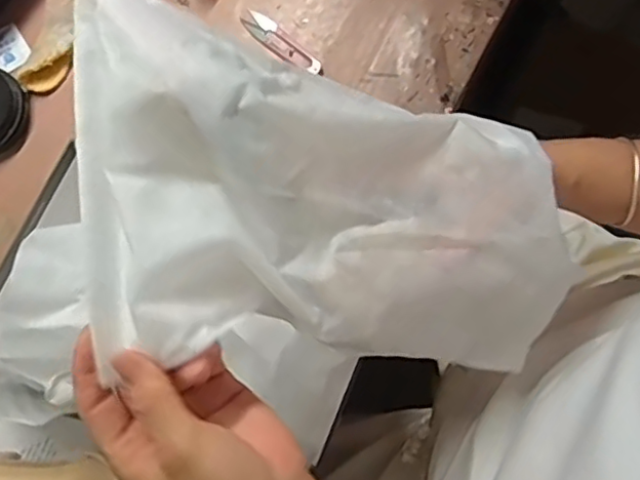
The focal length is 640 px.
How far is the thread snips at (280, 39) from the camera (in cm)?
65.8
